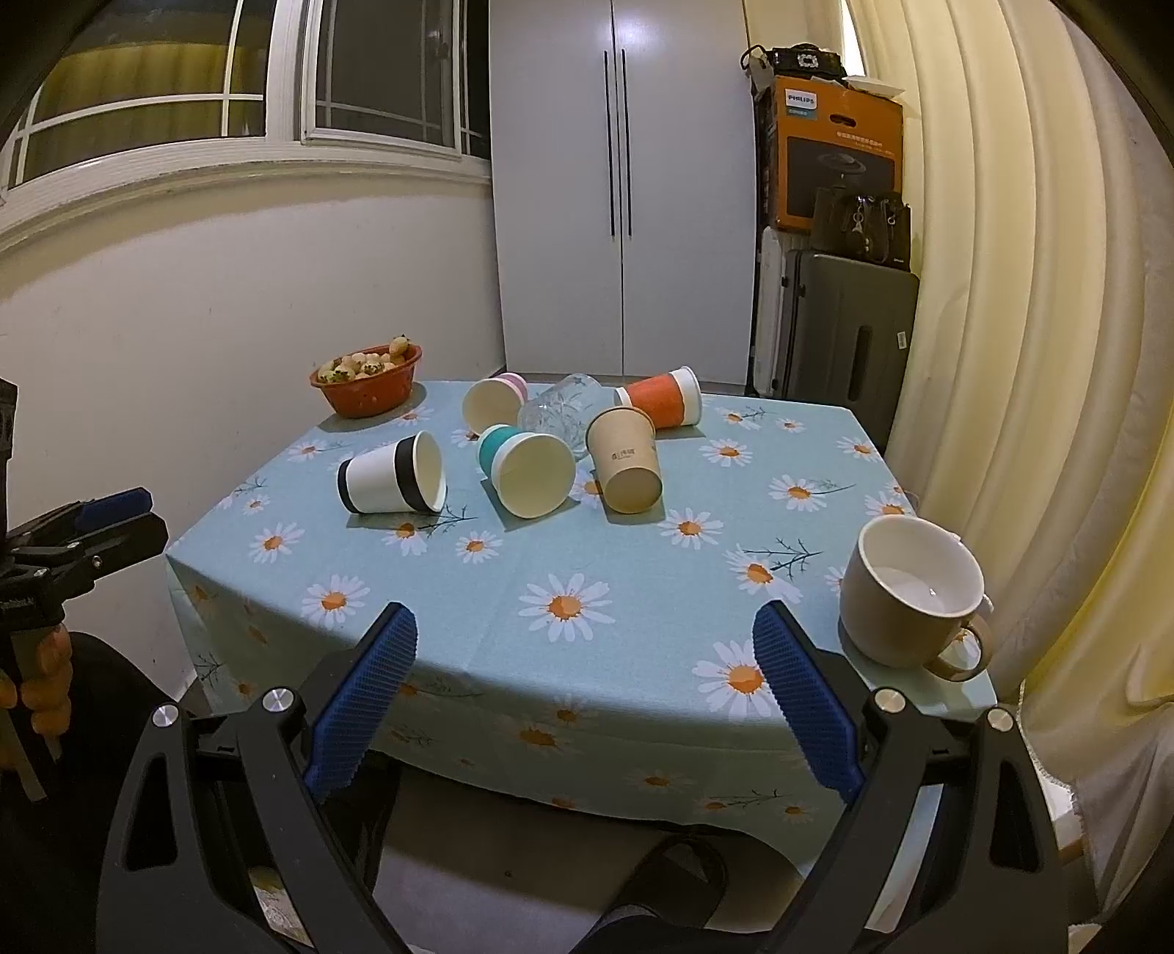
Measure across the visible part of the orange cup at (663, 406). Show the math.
True size: about 6.1 cm
Edges: (654, 377), (670, 427)
Apparent size = sqrt((670 - 654)^2 + (427 - 377)^2) = 52 px
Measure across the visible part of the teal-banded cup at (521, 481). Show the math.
True size: about 7.3 cm
Edges: (514, 515), (533, 432)
Apparent size = sqrt((533 - 514)^2 + (515 - 432)^2) = 85 px
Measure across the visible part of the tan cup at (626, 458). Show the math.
True size: about 5.5 cm
Edges: (594, 463), (656, 455)
Apparent size = sqrt((656 - 594)^2 + (463 - 455)^2) = 63 px
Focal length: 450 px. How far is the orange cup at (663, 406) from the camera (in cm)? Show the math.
Depth = focal length * true size / apparent size = 450 * 6.1 / 52 = 52.8 cm
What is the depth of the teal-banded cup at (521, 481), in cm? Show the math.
Depth = focal length * true size / apparent size = 450 * 7.3 / 85 = 38.6 cm
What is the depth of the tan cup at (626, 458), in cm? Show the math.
Depth = focal length * true size / apparent size = 450 * 5.5 / 63 = 39.3 cm
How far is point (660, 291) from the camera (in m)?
1.578
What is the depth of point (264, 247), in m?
0.647
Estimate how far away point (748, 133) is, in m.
1.154
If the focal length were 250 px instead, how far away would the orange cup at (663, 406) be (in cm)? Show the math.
Depth = focal length * true size / apparent size = 250 * 6.1 / 52 = 29.3 cm
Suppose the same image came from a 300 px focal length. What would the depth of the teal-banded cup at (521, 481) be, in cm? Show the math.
Depth = focal length * true size / apparent size = 300 * 7.3 / 85 = 25.8 cm
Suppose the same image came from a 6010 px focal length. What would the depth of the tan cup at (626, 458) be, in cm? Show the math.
Depth = focal length * true size / apparent size = 6010 * 5.5 / 63 = 524.7 cm
